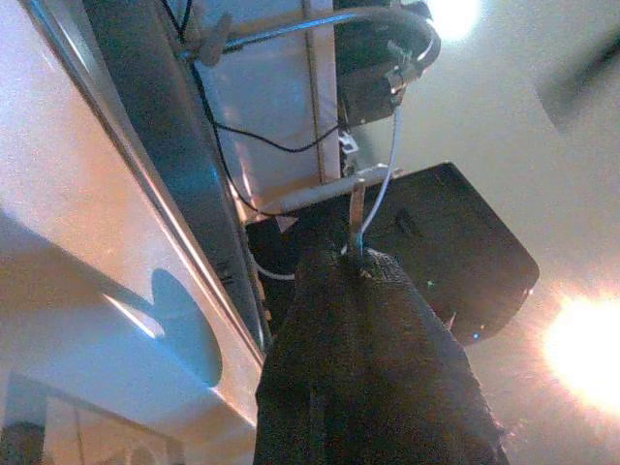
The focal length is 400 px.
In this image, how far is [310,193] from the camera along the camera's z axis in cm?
72.6

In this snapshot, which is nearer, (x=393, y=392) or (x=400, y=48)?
(x=393, y=392)

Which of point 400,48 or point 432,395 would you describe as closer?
point 432,395

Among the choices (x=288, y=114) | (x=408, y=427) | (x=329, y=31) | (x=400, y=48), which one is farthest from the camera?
(x=288, y=114)

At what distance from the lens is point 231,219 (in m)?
0.62

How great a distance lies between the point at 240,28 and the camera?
0.53m

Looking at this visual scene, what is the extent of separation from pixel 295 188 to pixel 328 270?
79.3 cm

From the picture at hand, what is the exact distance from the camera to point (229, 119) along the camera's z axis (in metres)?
0.68

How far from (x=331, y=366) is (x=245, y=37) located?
1.779ft

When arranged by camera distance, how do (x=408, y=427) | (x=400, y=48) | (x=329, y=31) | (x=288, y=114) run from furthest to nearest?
(x=288, y=114) > (x=329, y=31) > (x=400, y=48) > (x=408, y=427)

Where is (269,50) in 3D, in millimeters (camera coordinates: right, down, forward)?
(-60, -287, 598)

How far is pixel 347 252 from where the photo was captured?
0.09 m

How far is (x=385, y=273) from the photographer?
80 mm

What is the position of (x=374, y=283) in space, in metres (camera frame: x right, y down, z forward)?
(0.013, 0.009, 0.076)

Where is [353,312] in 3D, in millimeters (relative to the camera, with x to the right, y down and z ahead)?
(8, 13, 70)

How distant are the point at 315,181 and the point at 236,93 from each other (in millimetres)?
287

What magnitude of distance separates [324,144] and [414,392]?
749mm

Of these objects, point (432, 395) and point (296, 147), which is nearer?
point (432, 395)

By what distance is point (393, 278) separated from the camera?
0.258 feet

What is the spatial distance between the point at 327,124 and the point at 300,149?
7.4 centimetres

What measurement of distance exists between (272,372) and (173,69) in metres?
0.51

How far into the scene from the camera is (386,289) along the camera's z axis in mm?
74

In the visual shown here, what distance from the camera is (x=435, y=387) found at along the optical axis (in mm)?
58
